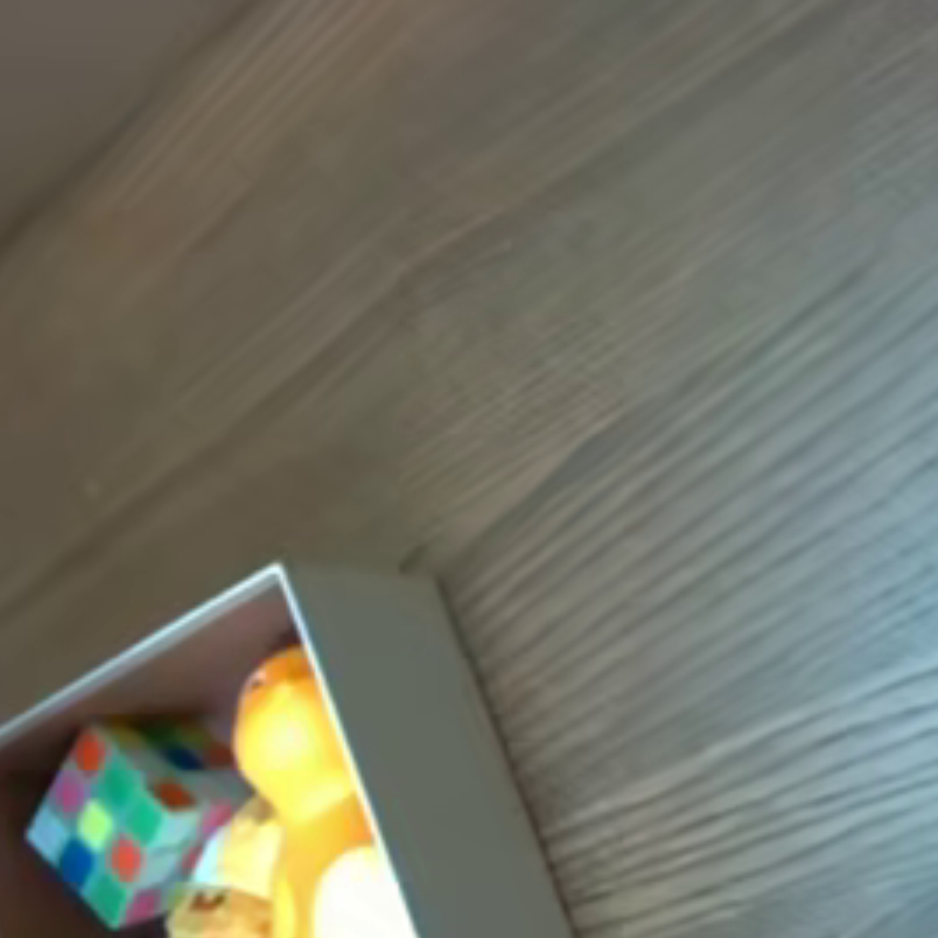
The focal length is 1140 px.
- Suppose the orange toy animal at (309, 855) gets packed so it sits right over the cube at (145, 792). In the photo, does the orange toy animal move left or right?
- left
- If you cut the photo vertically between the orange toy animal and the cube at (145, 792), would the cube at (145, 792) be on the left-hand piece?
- yes
